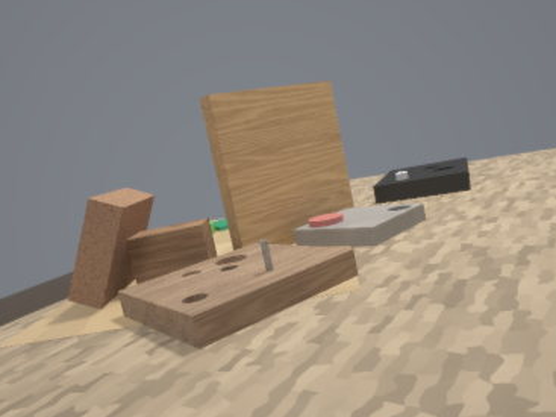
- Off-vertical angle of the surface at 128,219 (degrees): 26 deg
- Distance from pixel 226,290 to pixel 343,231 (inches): 8.5in
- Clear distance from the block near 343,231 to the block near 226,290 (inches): 2.9in
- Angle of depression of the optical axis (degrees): 7 deg
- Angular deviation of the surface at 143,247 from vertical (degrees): 0 deg
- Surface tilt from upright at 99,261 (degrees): 0 deg
